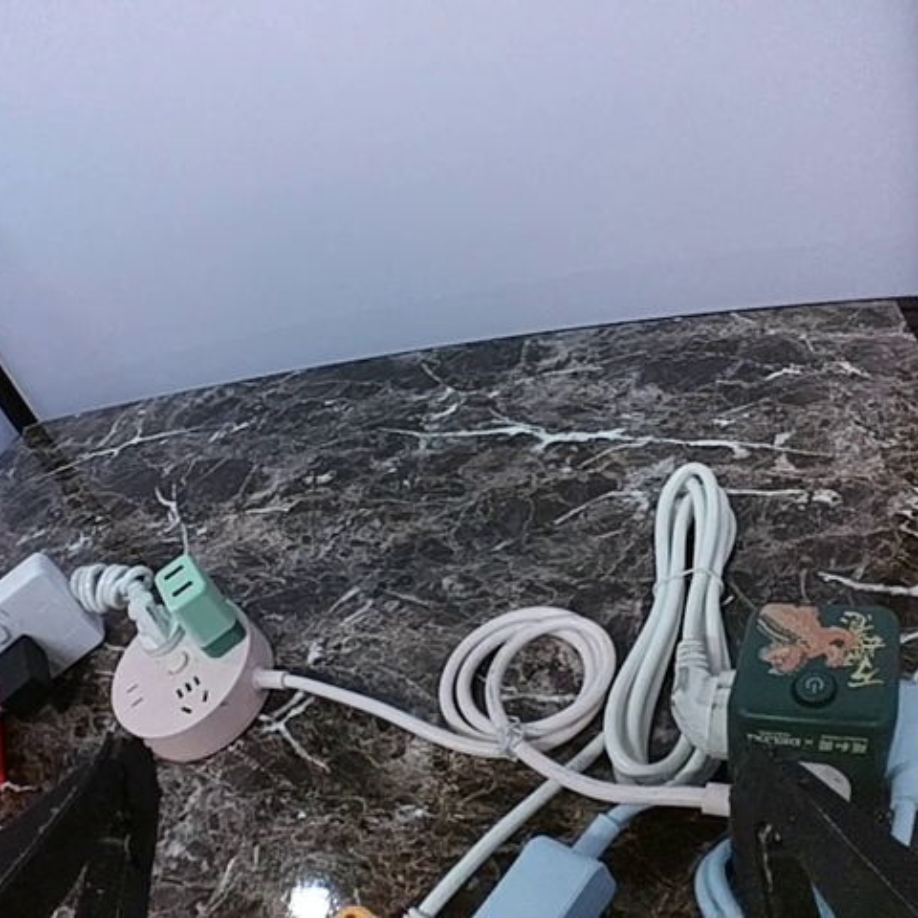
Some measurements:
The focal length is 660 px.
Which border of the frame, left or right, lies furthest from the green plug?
right
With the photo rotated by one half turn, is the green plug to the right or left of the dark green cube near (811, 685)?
right
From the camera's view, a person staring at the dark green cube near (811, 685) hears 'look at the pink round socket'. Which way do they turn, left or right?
left
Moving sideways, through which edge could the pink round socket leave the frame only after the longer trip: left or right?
right
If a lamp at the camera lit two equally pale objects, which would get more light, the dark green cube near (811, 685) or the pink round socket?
the dark green cube
